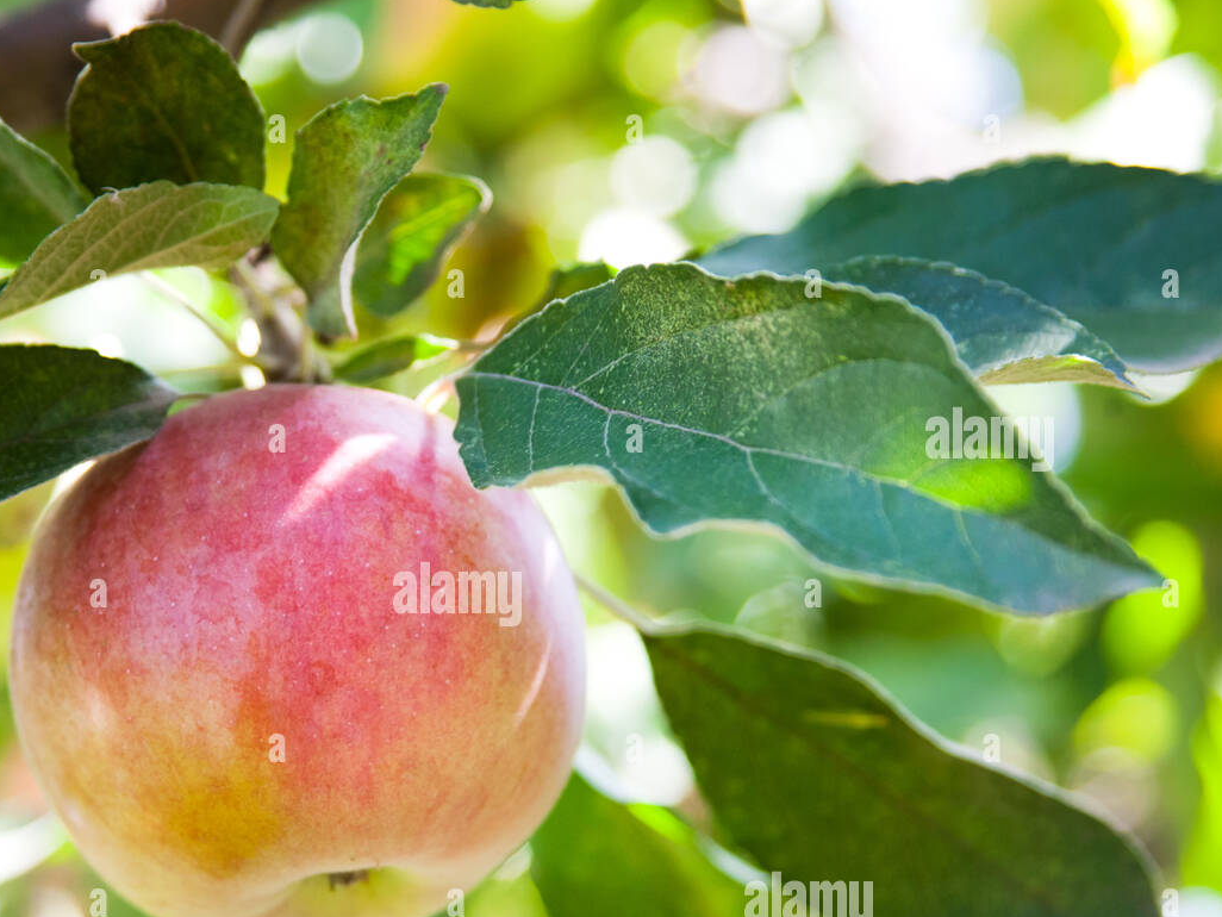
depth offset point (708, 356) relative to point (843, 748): -0.085 metres
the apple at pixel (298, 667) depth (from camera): 0.287 metres
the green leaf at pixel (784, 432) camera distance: 0.254 metres
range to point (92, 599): 0.298 metres
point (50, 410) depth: 0.298 metres
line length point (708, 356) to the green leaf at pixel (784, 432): 0.015 metres
